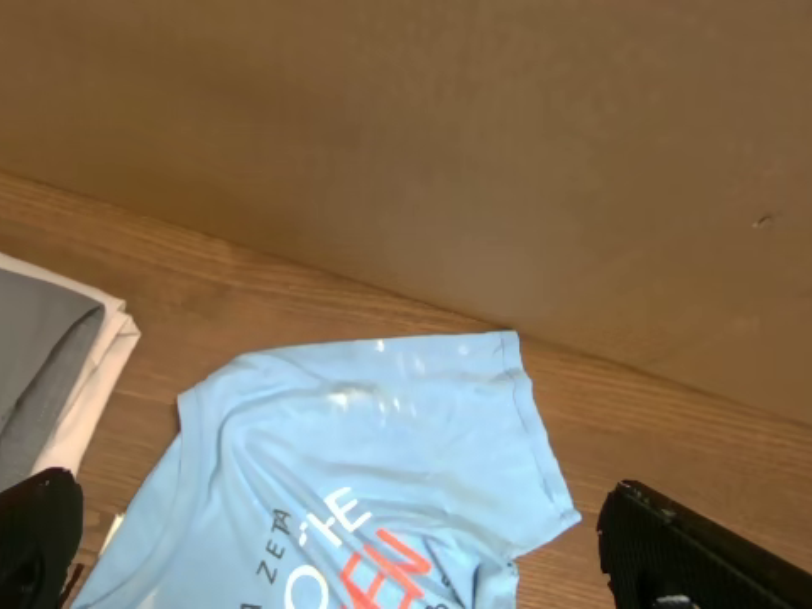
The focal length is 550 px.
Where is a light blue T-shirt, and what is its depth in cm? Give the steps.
Location: (352, 488)
Opposite edges: (154, 470), (559, 470)
Span in pixels = 559 - 154 = 405 px
True span ≈ 34.9 cm
Distance from the camera = focal length · true span / span in pixels = 550 · 34.9 / 405 = 47.4 cm
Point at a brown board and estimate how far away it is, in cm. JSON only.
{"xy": [586, 168], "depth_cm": 34.5}
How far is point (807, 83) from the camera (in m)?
0.267
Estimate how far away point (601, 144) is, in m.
0.326
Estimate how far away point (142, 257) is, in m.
0.488
